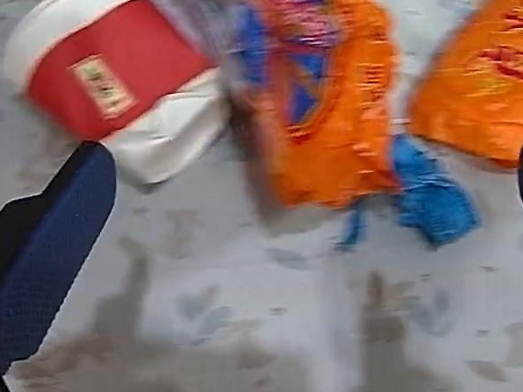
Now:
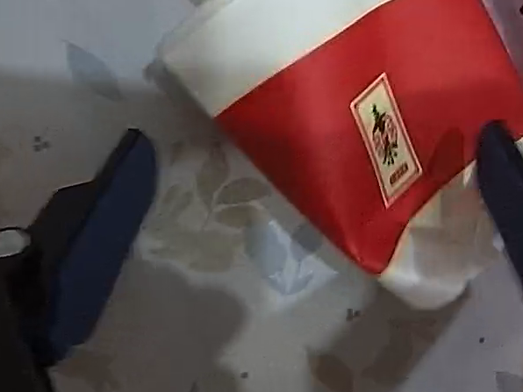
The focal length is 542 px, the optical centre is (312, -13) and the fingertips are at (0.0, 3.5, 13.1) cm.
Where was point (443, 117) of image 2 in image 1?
[138, 69]
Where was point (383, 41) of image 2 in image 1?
[91, 39]
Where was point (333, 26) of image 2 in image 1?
[62, 38]
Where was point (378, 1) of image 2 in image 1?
[86, 22]
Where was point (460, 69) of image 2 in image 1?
[143, 45]
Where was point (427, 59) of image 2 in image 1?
[120, 43]
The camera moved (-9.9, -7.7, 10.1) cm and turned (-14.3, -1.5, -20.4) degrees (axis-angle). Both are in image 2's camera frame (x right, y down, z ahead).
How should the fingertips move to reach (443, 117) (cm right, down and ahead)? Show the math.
Same point in image 1: (138, 69)
Lens distortion: too large to triangulate
Depth ~ 12.2 cm
Right of the camera ~ 3.1 cm
Down from the camera ~ 3.0 cm
Offset = (right, down, depth) - fingertips = (3.1, 3.0, 12.2) - (0.0, 3.5, 13.1) = (3.1, -0.5, -0.9) cm
Between the fingers? maybe
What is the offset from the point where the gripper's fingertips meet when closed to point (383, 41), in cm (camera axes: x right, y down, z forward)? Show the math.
Same point in image 1: (91, 39)
Lens distortion: too large to triangulate
Depth ~ 11.7 cm
Right of the camera = (x - centre x) * depth / focal length = (383 - 312) * 11.7 / 542 = 1.5 cm
Down from the camera = (y - centre y) * depth / focal length = (41 - (-13)) * 11.7 / 542 = 1.2 cm
Offset = (right, down, depth) - fingertips = (1.5, 1.2, 11.7) - (0.0, 3.5, 13.1) = (1.5, -2.3, -1.4) cm
Between the fingers? no
